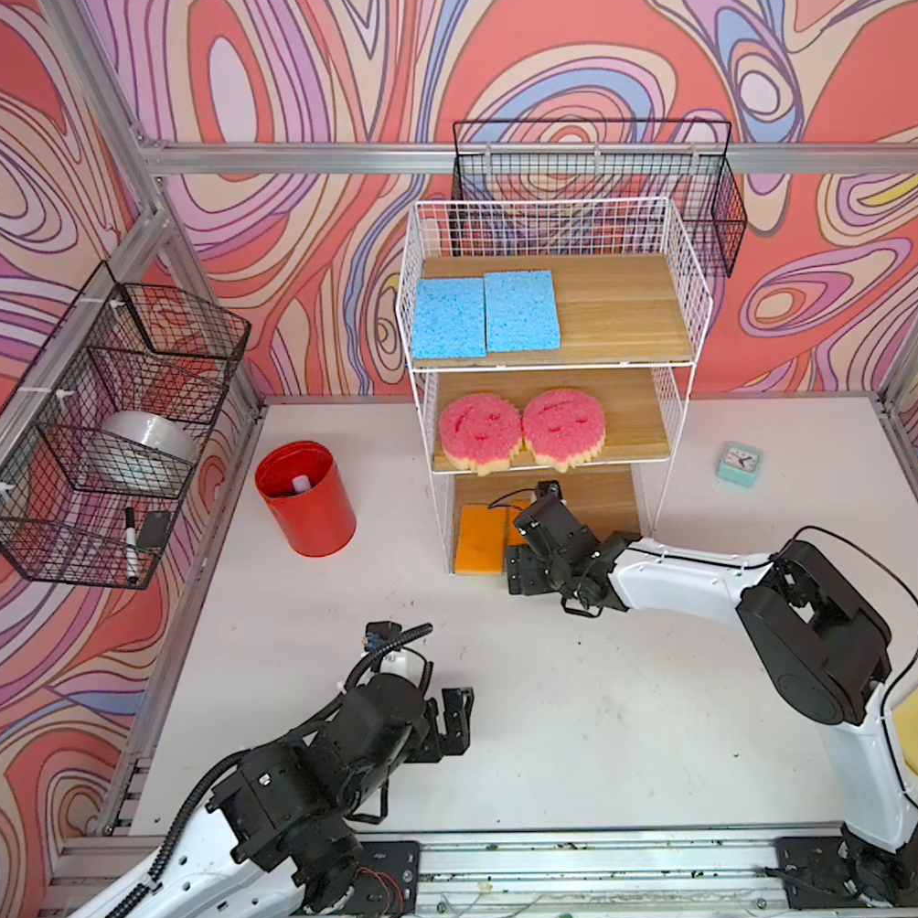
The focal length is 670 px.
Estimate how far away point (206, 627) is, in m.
0.946
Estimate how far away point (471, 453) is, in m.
0.783
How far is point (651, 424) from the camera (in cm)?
85.7
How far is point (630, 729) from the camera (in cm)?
86.1
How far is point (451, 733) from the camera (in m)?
0.697
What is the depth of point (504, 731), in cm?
86.9
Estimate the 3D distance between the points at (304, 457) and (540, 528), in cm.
40.5
